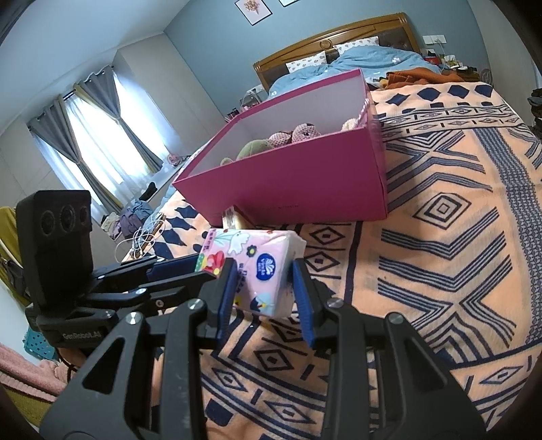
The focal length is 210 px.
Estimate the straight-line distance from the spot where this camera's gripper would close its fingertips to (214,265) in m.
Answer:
0.036

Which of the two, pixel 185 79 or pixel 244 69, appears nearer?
pixel 244 69

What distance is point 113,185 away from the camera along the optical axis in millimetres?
2067

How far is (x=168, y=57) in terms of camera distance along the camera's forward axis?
2091 mm

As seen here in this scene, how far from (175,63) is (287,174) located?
10.245 ft

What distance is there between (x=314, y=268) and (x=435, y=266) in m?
0.121

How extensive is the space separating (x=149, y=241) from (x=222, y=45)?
260.2cm

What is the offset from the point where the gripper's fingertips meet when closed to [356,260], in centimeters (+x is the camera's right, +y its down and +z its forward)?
(8.8, 0.9, 5.3)

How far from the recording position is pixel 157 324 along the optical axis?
67 mm

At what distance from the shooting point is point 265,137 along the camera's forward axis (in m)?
0.459

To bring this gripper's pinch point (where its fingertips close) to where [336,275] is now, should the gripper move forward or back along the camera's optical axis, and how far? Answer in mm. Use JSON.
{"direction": "forward", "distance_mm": 52}

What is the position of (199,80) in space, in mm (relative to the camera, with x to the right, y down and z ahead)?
(-912, -1921, 2486)

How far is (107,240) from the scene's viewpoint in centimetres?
173.2

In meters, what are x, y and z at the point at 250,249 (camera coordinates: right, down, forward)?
(-0.007, 0.023, 0.129)

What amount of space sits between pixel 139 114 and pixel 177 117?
1.794 feet

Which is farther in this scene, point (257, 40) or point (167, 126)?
point (167, 126)

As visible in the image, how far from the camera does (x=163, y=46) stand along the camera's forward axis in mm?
1990

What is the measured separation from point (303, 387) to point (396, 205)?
198mm

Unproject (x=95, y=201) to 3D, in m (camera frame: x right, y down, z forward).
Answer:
(-1.946, -0.127, 1.857)

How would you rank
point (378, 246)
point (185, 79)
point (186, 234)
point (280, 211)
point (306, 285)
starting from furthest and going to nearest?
point (185, 79) > point (186, 234) > point (280, 211) > point (378, 246) > point (306, 285)

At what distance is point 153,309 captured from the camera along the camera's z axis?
0.104m

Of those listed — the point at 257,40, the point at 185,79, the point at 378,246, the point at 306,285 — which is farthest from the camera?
the point at 185,79

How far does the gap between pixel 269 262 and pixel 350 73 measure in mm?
337

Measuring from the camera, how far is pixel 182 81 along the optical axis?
2.309m

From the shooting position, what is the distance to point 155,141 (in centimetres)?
238.3

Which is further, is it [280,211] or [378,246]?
[280,211]

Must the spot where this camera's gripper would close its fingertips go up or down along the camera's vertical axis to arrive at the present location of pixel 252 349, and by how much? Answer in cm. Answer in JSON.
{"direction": "down", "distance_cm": 9.4}
